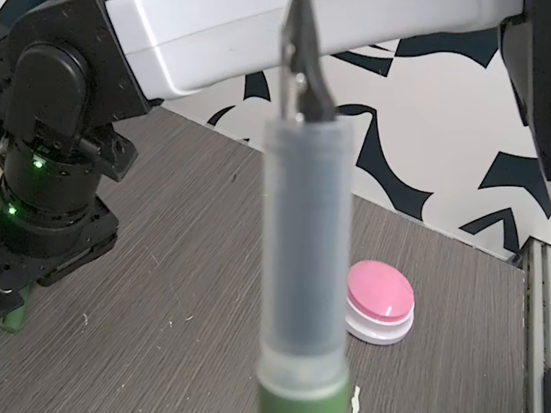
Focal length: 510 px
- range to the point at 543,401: 47.3 cm
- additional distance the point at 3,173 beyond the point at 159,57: 8.0 cm
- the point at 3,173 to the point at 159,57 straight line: 15.0 cm
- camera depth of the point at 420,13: 22.1 cm
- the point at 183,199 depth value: 58.6 cm
